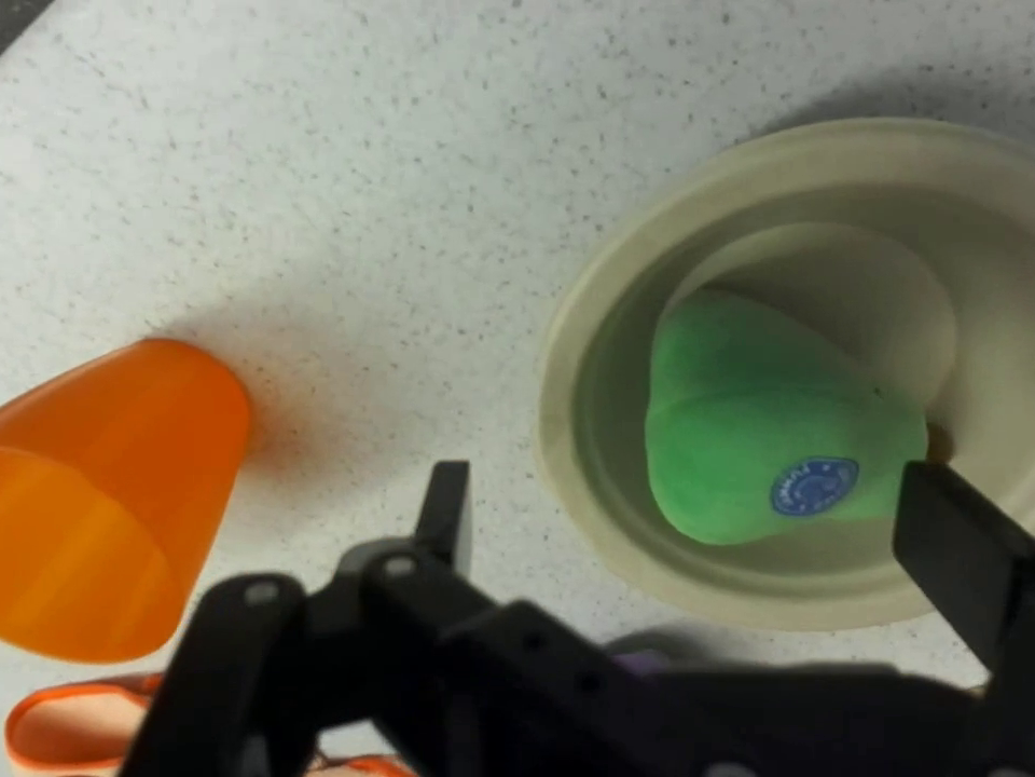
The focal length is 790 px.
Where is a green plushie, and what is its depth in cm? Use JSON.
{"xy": [783, 440], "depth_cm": 17.7}
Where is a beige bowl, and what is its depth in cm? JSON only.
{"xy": [888, 225], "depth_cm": 21.1}
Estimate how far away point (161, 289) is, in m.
0.26
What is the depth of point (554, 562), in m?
0.30
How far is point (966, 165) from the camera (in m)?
0.18
